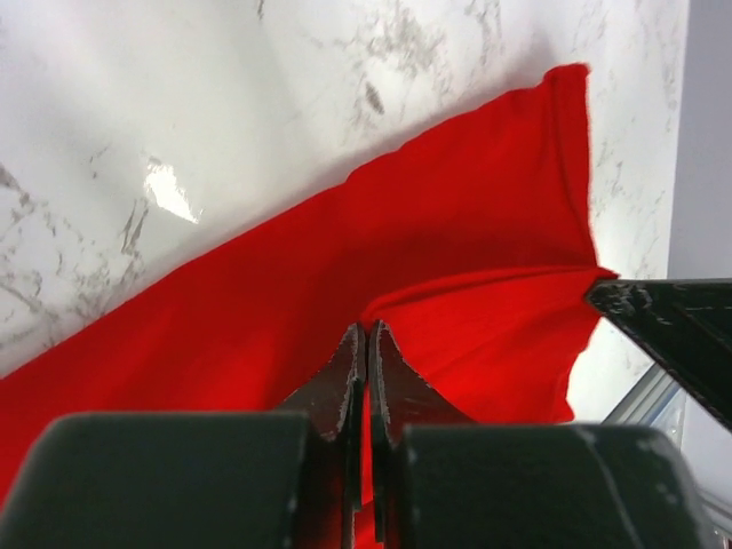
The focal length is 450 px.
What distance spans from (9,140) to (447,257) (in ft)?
0.520

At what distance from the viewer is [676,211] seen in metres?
0.391

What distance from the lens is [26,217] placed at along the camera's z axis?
125 millimetres

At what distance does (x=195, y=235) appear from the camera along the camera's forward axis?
154 millimetres

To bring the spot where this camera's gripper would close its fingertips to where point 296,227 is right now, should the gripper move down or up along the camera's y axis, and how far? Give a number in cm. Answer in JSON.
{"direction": "up", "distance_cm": 3.8}

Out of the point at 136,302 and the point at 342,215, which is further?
the point at 342,215

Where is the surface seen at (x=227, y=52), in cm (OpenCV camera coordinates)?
(-4.7, -7.2, 14.4)

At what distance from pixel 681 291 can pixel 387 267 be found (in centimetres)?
12.9

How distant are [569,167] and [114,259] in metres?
0.202

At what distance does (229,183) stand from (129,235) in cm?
3.6

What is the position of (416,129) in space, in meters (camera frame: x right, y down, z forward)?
(0.020, -0.065, 0.198)

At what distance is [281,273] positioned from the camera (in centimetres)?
17.1

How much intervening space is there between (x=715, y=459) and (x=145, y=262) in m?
0.708

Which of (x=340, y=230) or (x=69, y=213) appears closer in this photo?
(x=69, y=213)

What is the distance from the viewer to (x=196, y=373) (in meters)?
0.158

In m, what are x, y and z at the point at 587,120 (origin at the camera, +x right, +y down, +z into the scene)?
(0.109, -0.079, 0.226)

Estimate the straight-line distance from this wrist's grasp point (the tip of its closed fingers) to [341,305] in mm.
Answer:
35

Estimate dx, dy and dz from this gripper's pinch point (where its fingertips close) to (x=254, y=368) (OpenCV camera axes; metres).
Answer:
(-0.043, 0.016, 0.019)

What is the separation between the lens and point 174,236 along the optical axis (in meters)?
0.150

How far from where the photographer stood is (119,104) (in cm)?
13.0

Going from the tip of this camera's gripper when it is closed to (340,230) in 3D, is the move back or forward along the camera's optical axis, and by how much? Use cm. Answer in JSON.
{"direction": "forward", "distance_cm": 3.1}

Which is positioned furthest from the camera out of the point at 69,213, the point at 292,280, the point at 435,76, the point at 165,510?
the point at 435,76

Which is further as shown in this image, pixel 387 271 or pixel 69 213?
pixel 387 271

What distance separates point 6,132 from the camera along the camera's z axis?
0.117m

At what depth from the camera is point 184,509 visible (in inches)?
1.19

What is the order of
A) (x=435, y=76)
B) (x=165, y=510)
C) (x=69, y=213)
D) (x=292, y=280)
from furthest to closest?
(x=435, y=76)
(x=292, y=280)
(x=69, y=213)
(x=165, y=510)

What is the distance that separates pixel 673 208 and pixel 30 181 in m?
0.449
